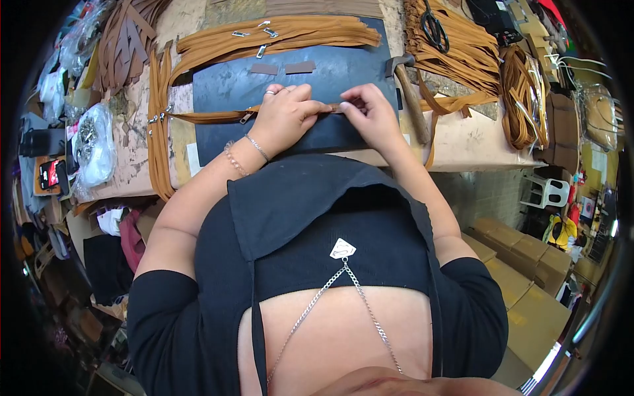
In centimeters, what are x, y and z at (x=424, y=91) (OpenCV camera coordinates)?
(22.4, -22.7, 36.2)

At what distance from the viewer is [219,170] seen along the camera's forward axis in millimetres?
270

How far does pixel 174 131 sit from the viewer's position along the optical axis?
0.325 metres

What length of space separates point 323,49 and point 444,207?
14.65 inches

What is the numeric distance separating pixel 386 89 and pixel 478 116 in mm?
342

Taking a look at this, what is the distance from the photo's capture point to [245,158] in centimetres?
28.6

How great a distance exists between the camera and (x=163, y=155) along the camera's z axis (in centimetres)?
32.7

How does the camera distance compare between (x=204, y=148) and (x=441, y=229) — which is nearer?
(x=441, y=229)

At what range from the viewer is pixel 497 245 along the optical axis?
3.840 ft

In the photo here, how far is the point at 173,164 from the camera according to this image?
34.1cm

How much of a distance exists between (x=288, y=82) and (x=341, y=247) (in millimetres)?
302

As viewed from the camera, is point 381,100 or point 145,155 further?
point 145,155

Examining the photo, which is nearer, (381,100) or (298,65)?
(381,100)

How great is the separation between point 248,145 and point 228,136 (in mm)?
78

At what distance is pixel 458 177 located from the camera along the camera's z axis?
1395mm

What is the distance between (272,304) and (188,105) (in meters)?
0.395

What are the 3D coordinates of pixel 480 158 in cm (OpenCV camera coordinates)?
(48.9, -11.5, 47.9)

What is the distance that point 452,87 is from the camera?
0.394 meters

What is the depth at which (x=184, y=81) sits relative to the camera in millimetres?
300

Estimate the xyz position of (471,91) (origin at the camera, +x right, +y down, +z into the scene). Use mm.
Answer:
(427, -297, 406)

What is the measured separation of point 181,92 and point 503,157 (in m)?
0.962
